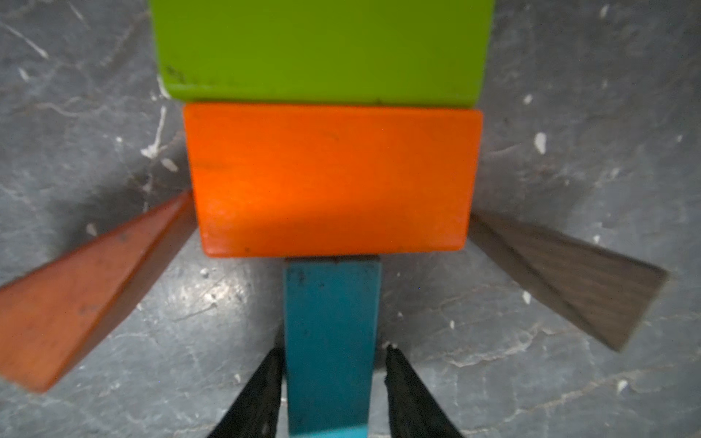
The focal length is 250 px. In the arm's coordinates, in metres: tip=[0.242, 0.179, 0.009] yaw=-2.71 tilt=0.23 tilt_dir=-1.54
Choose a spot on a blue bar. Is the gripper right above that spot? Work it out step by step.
Blue bar: pixel (330, 322)
Where the gripper would land: (339, 359)
Error right in the image ~ -0.004 m
Error up in the image ~ 0.026 m
Image right, in the arm's axes = (cos(yaw), sin(yaw)) = (cos(-2.71), sin(-2.71)) = (-0.908, -0.418)
Image up, in the arm's axes = (-sin(yaw), cos(yaw)) = (0.418, -0.908)
Move = error right * image right + error up * image up = -0.004 * (-0.908, -0.418) + 0.026 * (0.418, -0.908) = (0.014, -0.022) m
Goal = tip + move = (0.242, 0.179) + (0.014, -0.022) = (0.256, 0.157) m
Length of the move = sqrt(0.014**2 + (-0.022)**2) = 0.026 m
Lined up (within 0.02 m)? 0.026 >= 0.02, so no
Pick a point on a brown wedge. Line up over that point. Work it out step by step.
Brown wedge: pixel (576, 277)
Where the gripper would land: (339, 359)
Error right in the image ~ 0.060 m
Error up in the image ~ 0.044 m
Image right, in the arm's axes = (cos(yaw), sin(yaw)) = (cos(-2.71), sin(-2.71)) = (-0.908, -0.418)
Image up, in the arm's axes = (-sin(yaw), cos(yaw)) = (0.418, -0.908)
Move = error right * image right + error up * image up = 0.060 * (-0.908, -0.418) + 0.044 * (0.418, -0.908) = (-0.036, -0.065) m
Goal = tip + move = (0.242, 0.179) + (-0.036, -0.065) = (0.206, 0.114) m
Length of the move = sqrt((-0.036)**2 + (-0.065)**2) = 0.074 m
Lined up before the move (within 0.02 m)? 0.074 >= 0.02, so no
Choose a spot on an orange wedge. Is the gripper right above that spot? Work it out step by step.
Orange wedge: pixel (76, 303)
Where the gripper would land: (339, 359)
Error right in the image ~ -0.062 m
Error up in the image ~ 0.042 m
Image right, in the arm's axes = (cos(yaw), sin(yaw)) = (cos(-2.71), sin(-2.71)) = (-0.908, -0.418)
Image up, in the arm's axes = (-sin(yaw), cos(yaw)) = (0.418, -0.908)
Move = error right * image right + error up * image up = -0.062 * (-0.908, -0.418) + 0.042 * (0.418, -0.908) = (0.074, -0.012) m
Goal = tip + move = (0.242, 0.179) + (0.074, -0.012) = (0.316, 0.167) m
Length of the move = sqrt(0.074**2 + (-0.012)**2) = 0.075 m
Lined up (within 0.02 m)? 0.075 >= 0.02, so no
